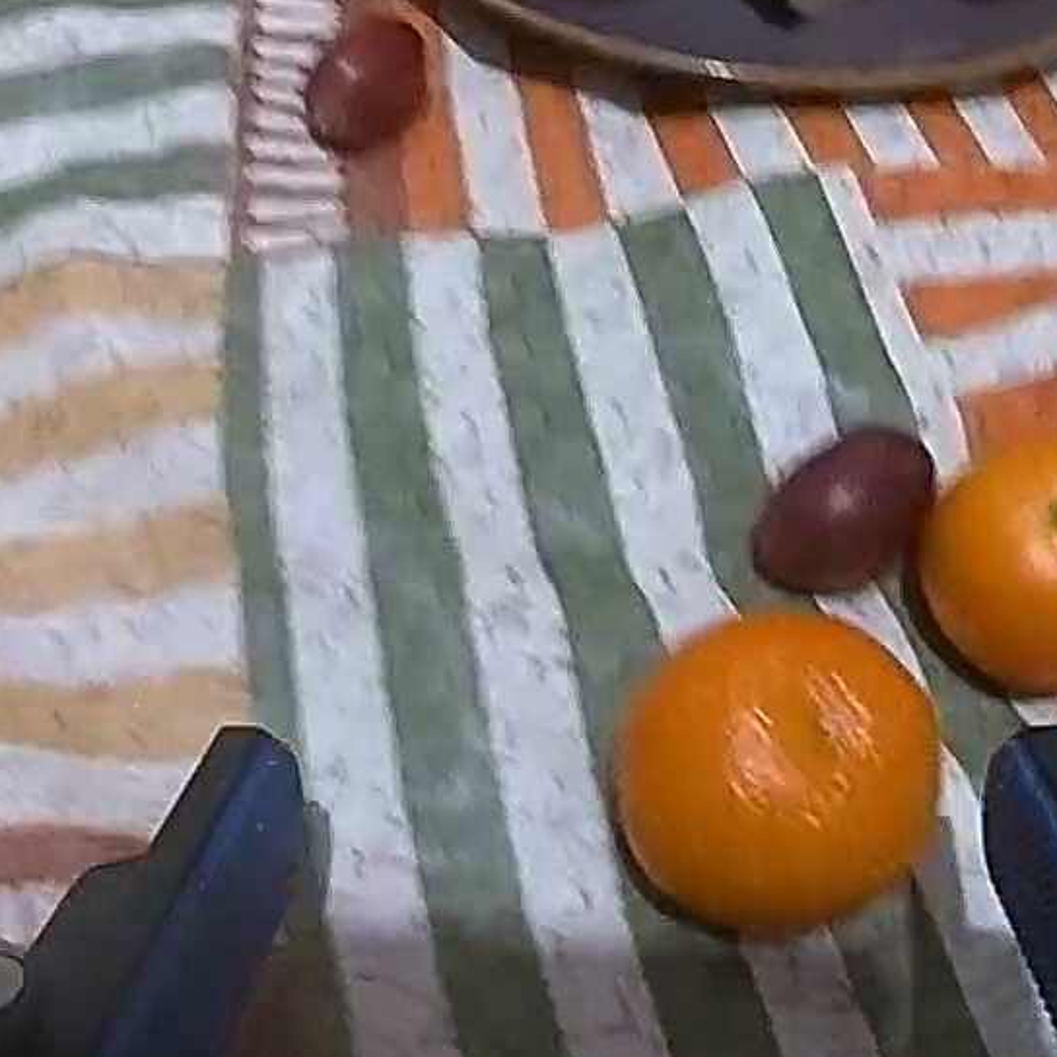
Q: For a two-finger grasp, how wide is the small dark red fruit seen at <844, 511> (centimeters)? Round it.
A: Approximately 2 centimeters.
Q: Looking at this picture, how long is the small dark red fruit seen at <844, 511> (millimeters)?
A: Maybe 29 millimeters.
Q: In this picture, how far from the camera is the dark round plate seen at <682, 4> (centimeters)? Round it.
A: About 23 centimeters.
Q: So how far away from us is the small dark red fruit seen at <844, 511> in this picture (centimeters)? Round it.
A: About 16 centimeters from the camera.
